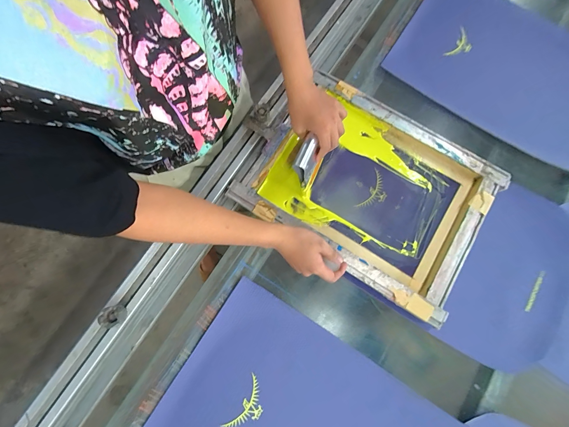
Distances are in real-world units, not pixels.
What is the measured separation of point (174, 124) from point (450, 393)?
0.694 metres

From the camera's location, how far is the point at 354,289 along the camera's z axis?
1.775 ft

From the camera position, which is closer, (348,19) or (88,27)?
(88,27)

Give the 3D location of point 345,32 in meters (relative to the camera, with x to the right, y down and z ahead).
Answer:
(0.165, -0.483, 0.693)

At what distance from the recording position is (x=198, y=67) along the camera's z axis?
301mm

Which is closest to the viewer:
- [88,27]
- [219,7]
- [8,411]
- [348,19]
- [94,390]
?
[88,27]

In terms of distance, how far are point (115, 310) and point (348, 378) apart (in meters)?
0.459

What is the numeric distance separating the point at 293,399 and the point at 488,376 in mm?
383

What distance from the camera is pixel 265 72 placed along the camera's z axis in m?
1.786

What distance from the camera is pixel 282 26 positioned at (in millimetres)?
403

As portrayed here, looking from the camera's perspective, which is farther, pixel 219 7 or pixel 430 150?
pixel 430 150

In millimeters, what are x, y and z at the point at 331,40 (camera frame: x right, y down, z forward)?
(123, -446, 669)

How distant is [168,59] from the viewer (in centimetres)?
28.8

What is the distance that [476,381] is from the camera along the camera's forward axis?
0.507 metres

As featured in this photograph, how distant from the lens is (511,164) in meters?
0.613

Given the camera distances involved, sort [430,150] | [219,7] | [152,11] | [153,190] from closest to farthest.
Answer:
[152,11], [219,7], [153,190], [430,150]

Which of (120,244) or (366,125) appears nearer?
(366,125)

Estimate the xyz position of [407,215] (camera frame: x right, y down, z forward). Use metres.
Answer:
(0.274, 0.005, 0.578)

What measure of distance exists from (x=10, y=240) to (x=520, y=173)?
2.113 m

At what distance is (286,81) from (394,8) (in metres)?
0.556

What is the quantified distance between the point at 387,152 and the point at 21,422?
2.902 ft

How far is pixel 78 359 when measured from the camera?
0.478m

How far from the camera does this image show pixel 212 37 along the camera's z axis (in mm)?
318
